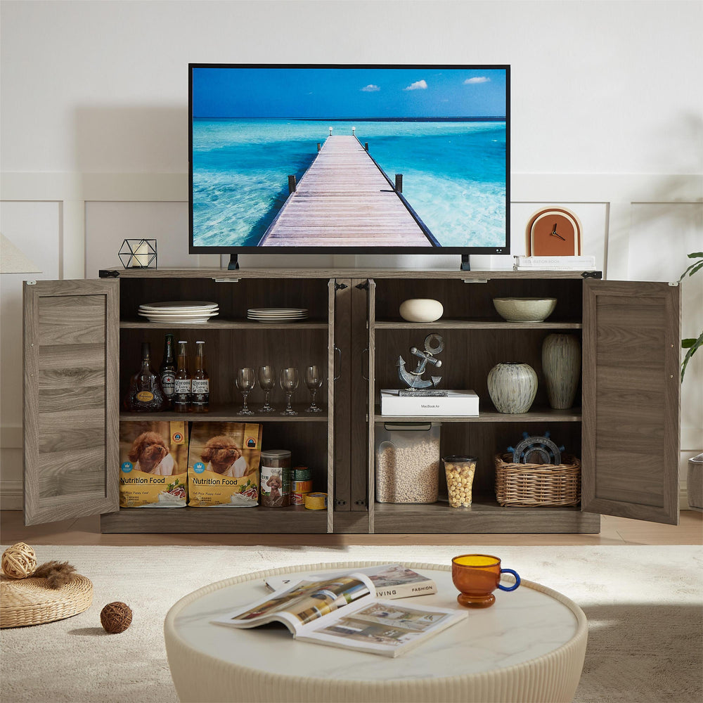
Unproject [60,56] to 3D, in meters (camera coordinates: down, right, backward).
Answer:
(-1.28, -1.26, -3.58)

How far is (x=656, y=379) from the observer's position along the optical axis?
3.08m

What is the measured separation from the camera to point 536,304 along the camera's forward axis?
3285 millimetres

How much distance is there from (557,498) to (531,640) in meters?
1.98

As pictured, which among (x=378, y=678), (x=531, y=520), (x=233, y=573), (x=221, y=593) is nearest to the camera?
(x=378, y=678)

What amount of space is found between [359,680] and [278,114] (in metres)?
2.59

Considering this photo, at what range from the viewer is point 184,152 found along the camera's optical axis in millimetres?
3619

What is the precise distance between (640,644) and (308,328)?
1.66 m

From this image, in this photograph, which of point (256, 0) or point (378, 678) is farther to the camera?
point (256, 0)

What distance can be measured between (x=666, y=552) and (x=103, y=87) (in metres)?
2.99

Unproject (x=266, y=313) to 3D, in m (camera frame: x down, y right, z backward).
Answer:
(-0.15, -0.34, -3.26)

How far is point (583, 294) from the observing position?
3.21m

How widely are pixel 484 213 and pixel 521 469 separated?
106 centimetres

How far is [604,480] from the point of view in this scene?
3.20 meters

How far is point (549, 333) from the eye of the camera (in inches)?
141

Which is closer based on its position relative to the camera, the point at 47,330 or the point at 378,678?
the point at 378,678

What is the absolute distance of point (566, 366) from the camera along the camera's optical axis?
3.35m

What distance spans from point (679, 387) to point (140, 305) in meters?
2.17

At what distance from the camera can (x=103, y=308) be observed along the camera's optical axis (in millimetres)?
3141

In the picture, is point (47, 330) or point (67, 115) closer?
point (47, 330)

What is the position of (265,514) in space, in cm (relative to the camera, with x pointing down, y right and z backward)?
(65, -34, -330)

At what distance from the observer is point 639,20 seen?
362cm

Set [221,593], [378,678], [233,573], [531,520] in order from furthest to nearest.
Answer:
[531,520] → [233,573] → [221,593] → [378,678]
